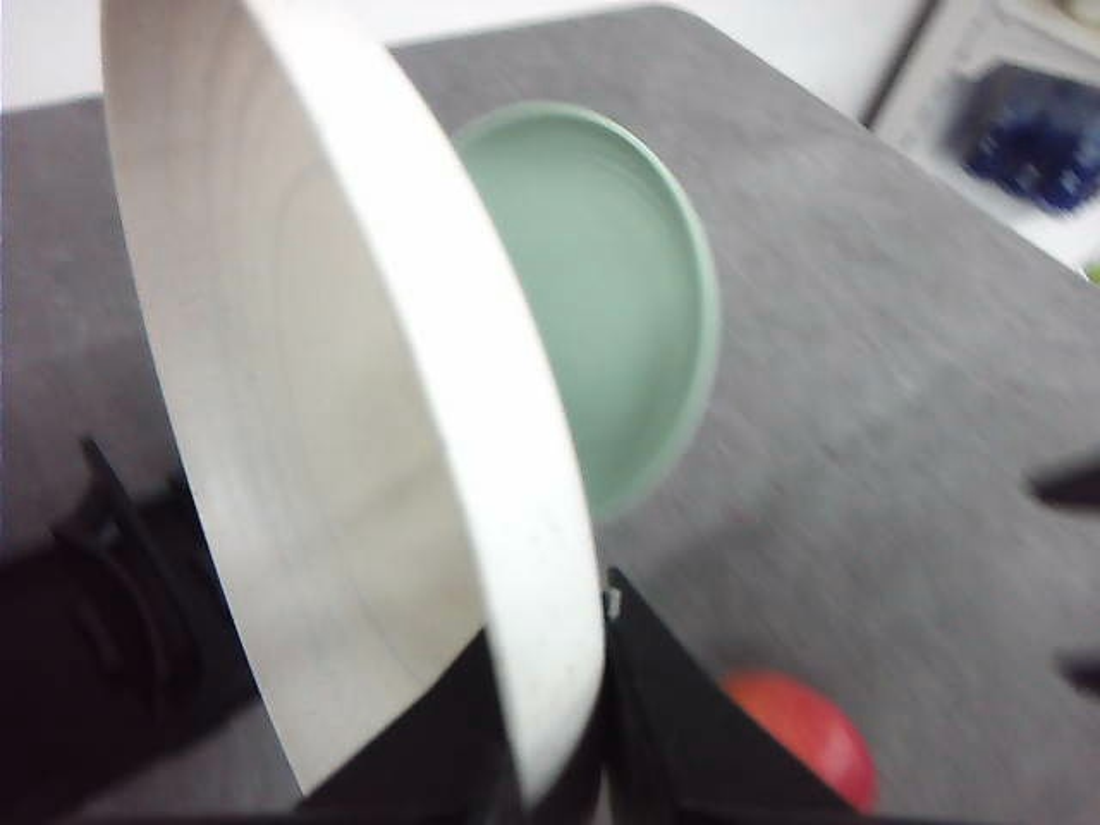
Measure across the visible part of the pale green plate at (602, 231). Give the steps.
Physical size ≈ 17.1 cm
Opposite edges: (548, 104), (678, 454)
Size in the image = √((678 − 548)² + (454 − 104)²) = 373 px
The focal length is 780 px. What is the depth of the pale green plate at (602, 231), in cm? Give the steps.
Depth = focal length × physical size ÷ size in the image = 780 × 17.1 ÷ 373 = 35.8 cm
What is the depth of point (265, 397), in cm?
21.3
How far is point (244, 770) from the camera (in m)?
0.325
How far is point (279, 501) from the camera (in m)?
0.220
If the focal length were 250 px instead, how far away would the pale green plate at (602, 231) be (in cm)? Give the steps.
Depth = focal length × physical size ÷ size in the image = 250 × 17.1 ÷ 373 = 11.5 cm
